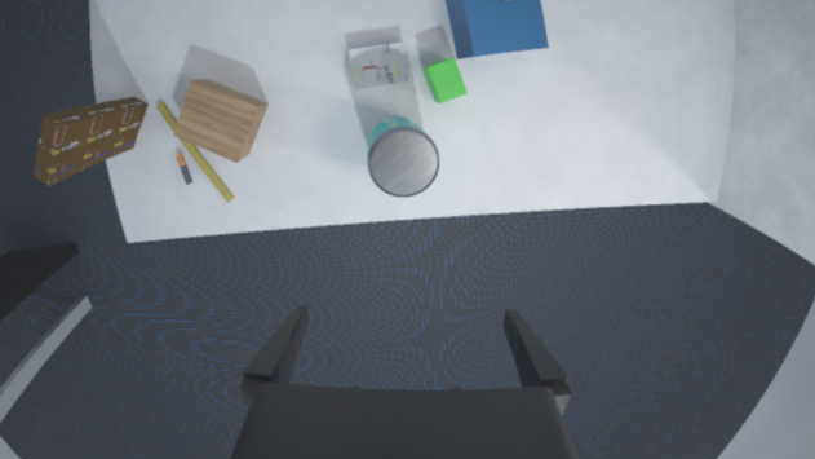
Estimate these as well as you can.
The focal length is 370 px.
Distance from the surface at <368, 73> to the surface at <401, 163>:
14.1 cm
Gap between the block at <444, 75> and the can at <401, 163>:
3.6 cm
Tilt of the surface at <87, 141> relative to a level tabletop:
90 degrees
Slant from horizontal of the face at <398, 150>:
0 degrees
